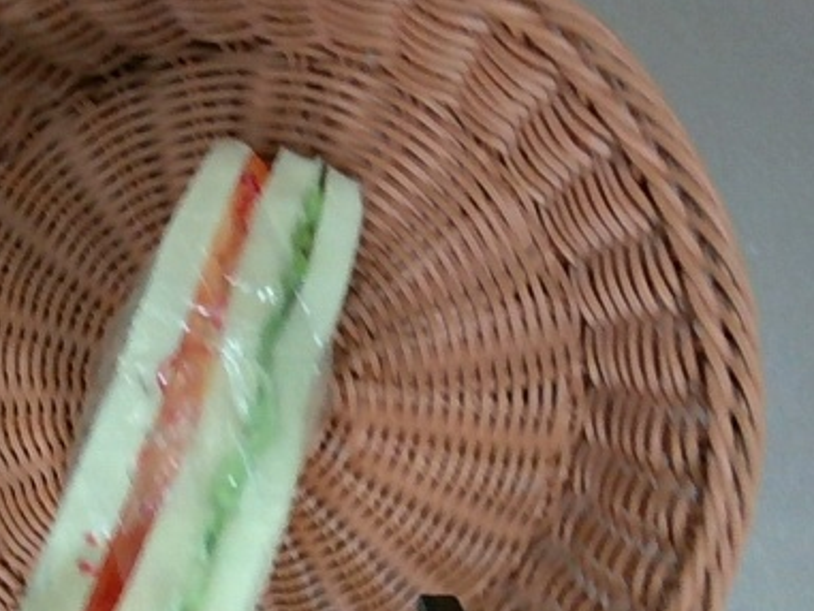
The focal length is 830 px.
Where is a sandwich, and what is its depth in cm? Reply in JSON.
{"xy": [157, 556], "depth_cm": 17.4}
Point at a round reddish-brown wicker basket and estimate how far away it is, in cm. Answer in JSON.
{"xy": [541, 445], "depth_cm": 26.1}
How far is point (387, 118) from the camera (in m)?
0.253
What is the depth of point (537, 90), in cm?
21.9
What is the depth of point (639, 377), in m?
0.235
